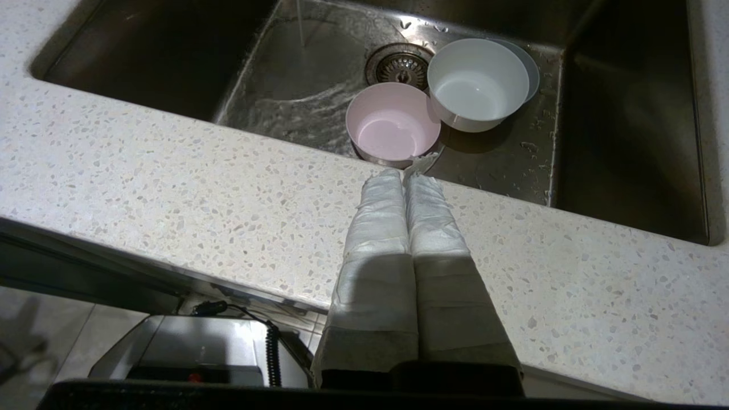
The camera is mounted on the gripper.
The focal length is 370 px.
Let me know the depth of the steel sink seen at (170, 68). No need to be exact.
41 cm
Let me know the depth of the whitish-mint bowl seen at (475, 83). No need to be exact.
53 cm
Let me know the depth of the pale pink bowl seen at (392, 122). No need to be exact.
54 cm
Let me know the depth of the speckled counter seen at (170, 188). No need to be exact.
24 cm
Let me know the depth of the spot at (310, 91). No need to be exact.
56 cm
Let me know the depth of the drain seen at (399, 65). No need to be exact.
57 cm
